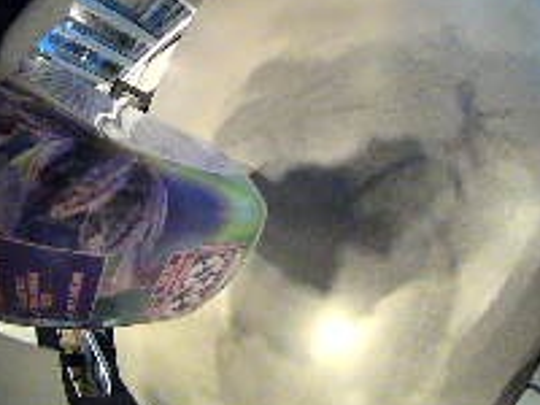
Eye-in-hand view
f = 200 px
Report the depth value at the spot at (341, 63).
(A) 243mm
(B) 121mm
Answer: B
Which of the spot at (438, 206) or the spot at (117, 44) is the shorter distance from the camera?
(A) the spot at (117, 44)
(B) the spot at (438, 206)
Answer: B
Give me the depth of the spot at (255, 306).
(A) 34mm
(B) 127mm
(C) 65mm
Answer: B
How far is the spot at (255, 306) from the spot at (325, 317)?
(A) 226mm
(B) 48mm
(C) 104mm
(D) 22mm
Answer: B
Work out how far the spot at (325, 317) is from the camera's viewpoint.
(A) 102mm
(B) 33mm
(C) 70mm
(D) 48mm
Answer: A
